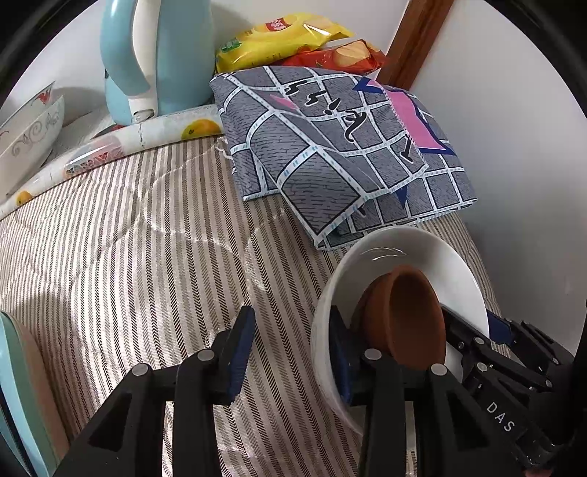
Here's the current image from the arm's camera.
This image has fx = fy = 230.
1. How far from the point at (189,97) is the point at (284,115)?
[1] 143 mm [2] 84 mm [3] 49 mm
1
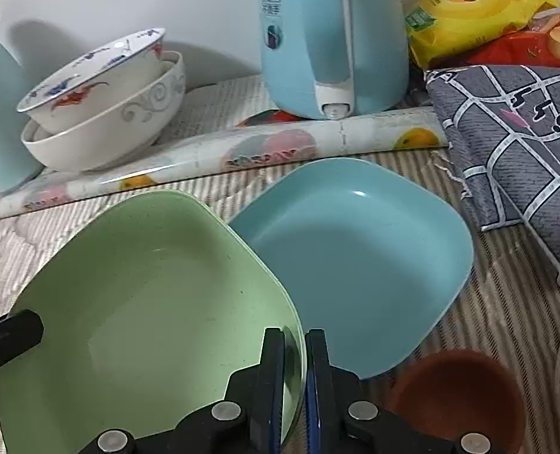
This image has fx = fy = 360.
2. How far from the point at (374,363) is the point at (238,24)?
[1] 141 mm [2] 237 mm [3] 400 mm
3
